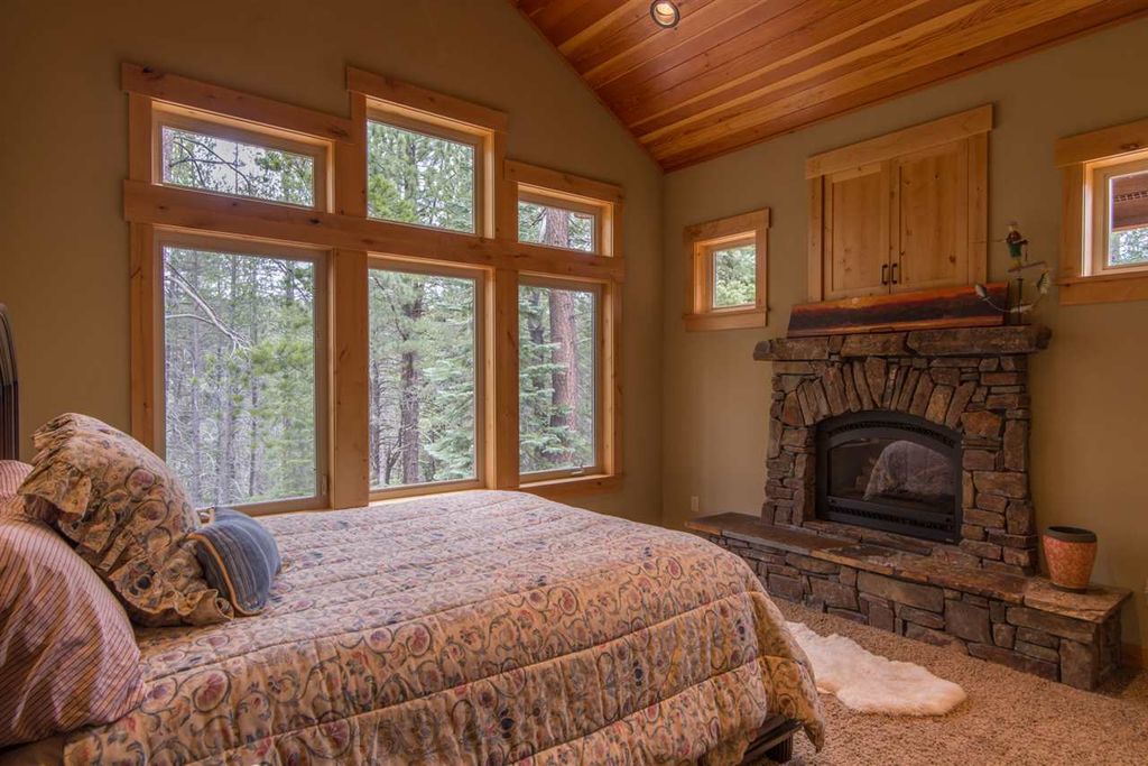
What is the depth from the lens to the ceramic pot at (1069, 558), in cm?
283.6
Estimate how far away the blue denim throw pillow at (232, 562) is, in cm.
153.1
